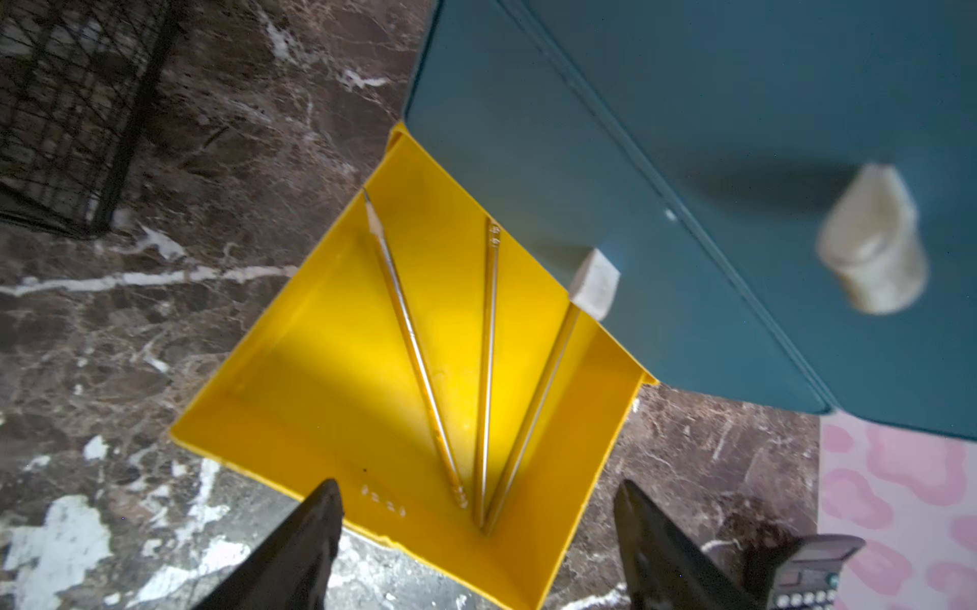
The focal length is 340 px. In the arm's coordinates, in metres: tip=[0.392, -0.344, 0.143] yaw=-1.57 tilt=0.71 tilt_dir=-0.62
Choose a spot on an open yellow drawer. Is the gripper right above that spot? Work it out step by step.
Open yellow drawer: pixel (316, 369)
Spot straight below the gripper: (384, 412)
Error right in the image ≈ -0.038 m
Error up in the image ≈ 0.025 m
Image right, in the arm's axes = (cos(yaw), sin(yaw)) = (cos(-1.57), sin(-1.57)) = (0.001, -1.000)
Image up, in the arm's axes = (-sin(yaw), cos(yaw)) = (1.000, 0.001)
Move = error right × image right + error up × image up = -0.038 × (0.001, -1.000) + 0.025 × (1.000, 0.001) = (0.025, 0.038) m
Target = tip + move = (0.392, -0.344) + (0.025, 0.038) = (0.417, -0.306) m
Distance to move = √(0.025² + 0.038²) = 0.045 m
Lined up (within 0.02 m)? 0.045 ≥ 0.02, so no
